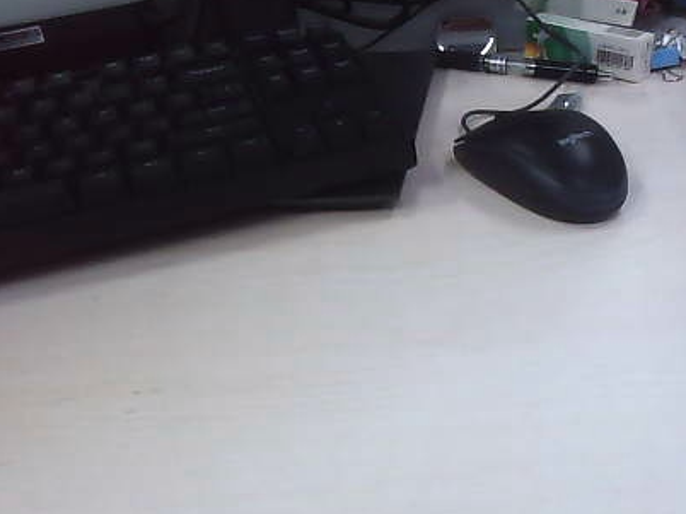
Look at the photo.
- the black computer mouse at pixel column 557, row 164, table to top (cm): 3.6
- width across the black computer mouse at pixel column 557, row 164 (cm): 5.9
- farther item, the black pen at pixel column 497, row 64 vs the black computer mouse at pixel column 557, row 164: black pen
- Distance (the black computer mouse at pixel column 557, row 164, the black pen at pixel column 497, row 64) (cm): 20.8
